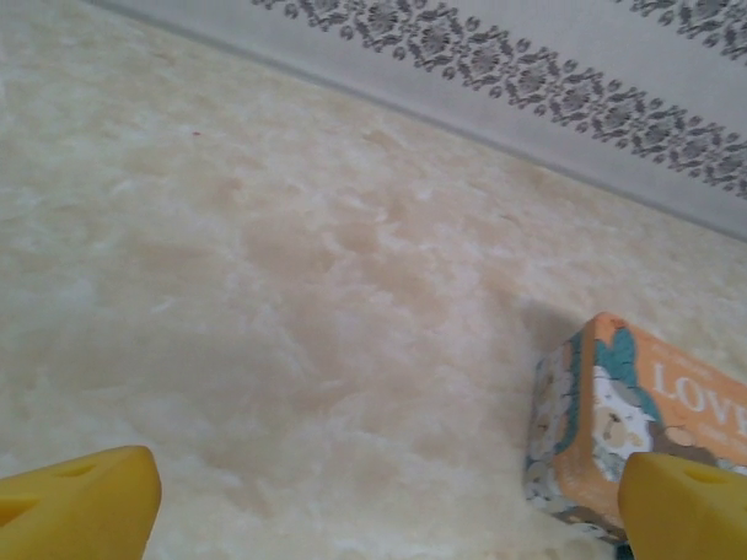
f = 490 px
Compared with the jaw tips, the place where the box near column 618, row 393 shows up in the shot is higher.
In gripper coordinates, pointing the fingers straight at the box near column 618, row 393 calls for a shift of 5.7 inches right and 4.5 inches down.
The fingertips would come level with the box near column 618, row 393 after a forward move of 7.0 inches.
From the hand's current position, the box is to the right.
